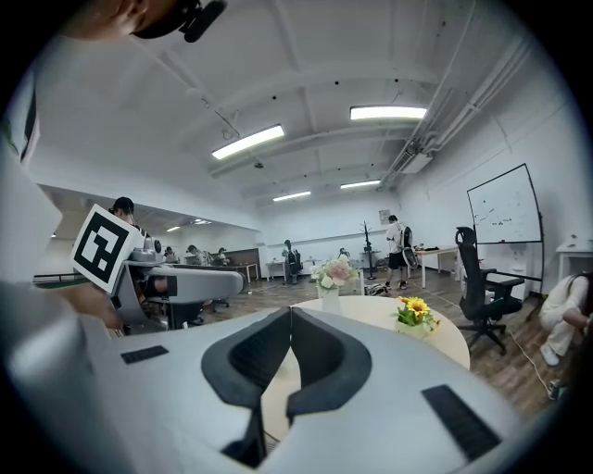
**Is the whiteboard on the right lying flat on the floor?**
No, it's standing upright.

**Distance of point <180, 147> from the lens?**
The distance from the camera to point <180, 147> is 215 centimeters.

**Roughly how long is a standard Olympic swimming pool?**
An Olympic swimming pool is 50 metres long.

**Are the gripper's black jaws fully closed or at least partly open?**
The jaws are partly open, with a gap between them towards the near end.

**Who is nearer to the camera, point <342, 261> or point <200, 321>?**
Looking at point <342, 261> and point <200, 321>, the camera sits closer to point <342, 261>.

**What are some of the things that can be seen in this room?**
In view are a round table with flowers on it, a black office chair, a whiteboard, a black-and-white square marker, ceiling lights and several people.

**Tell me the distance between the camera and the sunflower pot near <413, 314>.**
The sunflower pot near <413, 314> sits 36 centimeters from the camera.

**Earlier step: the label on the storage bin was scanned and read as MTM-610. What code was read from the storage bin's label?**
The label's code was MTM-610.

